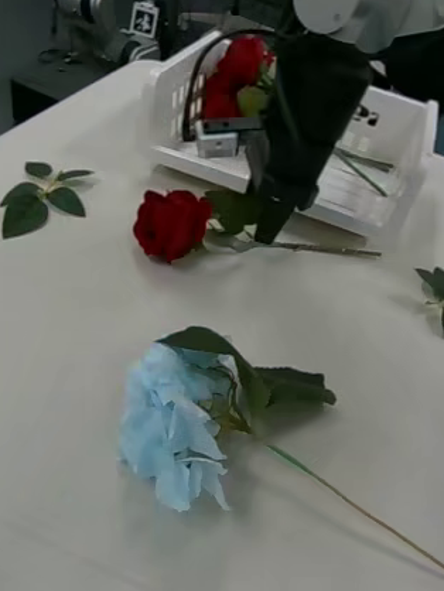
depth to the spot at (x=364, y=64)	19.9 inches
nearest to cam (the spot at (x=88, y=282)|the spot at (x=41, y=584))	the spot at (x=41, y=584)
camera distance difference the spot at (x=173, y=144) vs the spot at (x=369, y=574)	16.4 inches
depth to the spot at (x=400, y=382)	21.4 inches
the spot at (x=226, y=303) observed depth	23.1 inches
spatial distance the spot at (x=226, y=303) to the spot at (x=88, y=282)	5.7 inches
